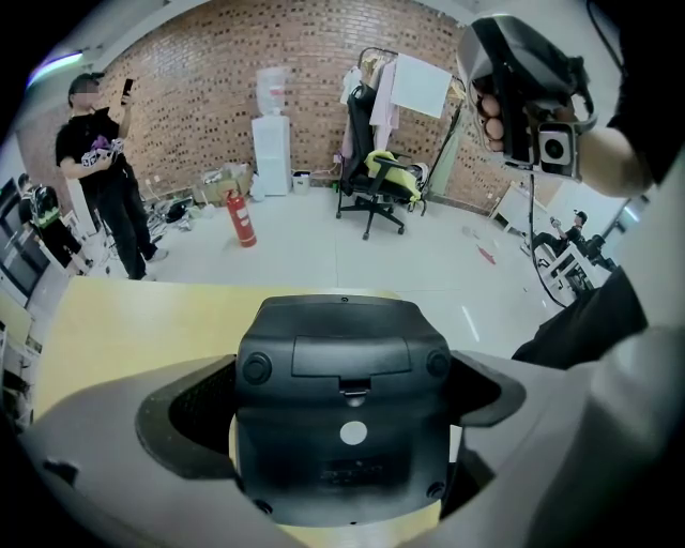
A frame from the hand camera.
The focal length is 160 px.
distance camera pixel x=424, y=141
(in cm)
approximately 154.8 cm

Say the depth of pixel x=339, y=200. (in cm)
approximately 155.5 cm

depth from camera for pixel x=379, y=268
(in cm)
approximately 122.5 cm

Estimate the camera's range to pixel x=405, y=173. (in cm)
approximately 102.6 cm

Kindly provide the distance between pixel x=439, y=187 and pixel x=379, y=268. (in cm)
approximately 147.5 cm

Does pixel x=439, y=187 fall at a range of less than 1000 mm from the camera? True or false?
false

